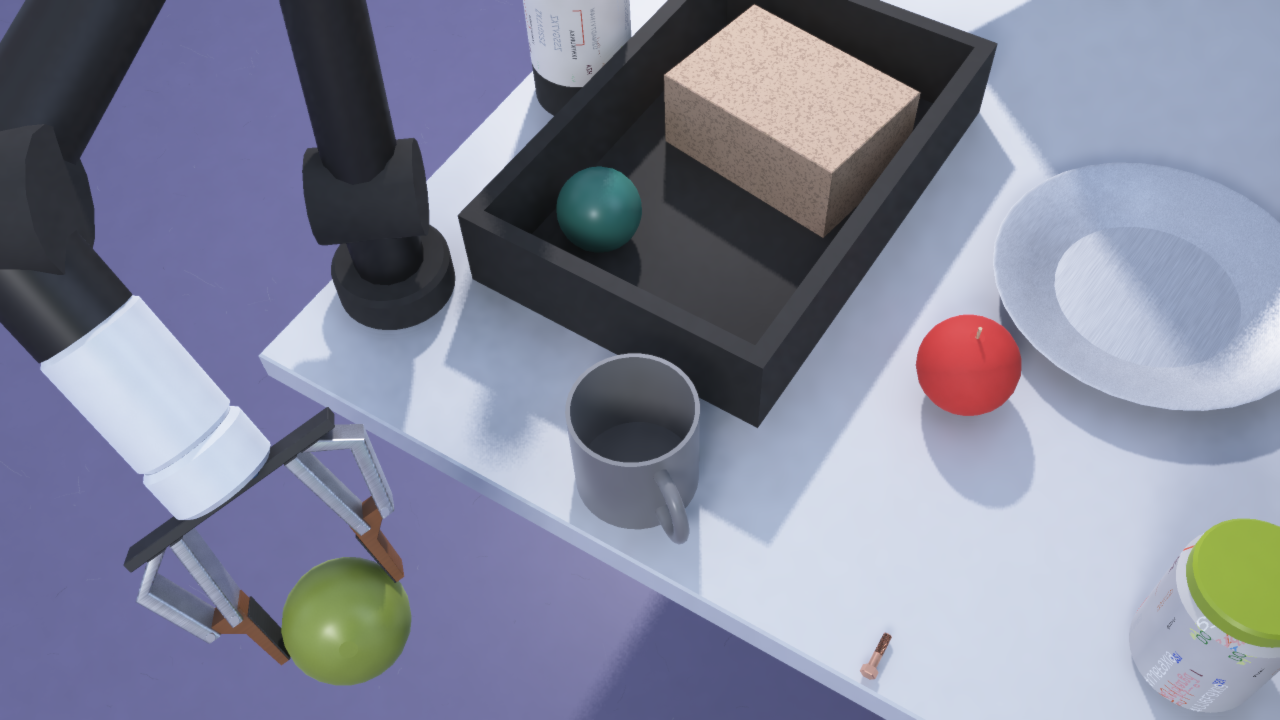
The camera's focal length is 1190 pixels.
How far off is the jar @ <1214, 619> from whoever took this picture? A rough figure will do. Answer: 0.65 m.
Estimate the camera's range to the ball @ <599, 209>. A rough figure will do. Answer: 0.90 m.
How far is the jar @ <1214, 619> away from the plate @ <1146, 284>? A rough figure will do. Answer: 0.34 m.
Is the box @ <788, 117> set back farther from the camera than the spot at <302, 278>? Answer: No.
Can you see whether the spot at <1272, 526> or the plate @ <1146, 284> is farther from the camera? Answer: The plate @ <1146, 284>.
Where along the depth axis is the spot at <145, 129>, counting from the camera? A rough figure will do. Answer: 2.11 m.
